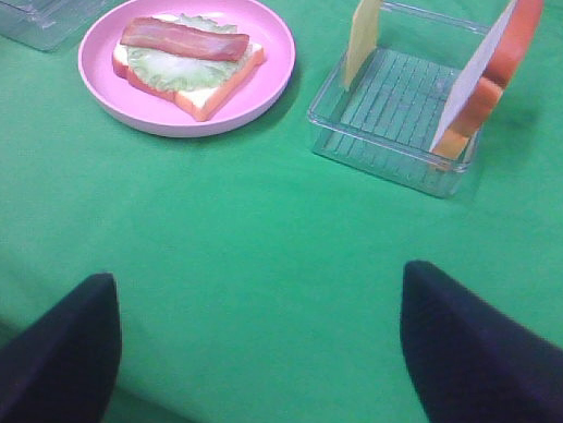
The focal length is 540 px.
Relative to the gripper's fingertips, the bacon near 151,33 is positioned 89 mm left, 2 mm up and 438 mm forward.
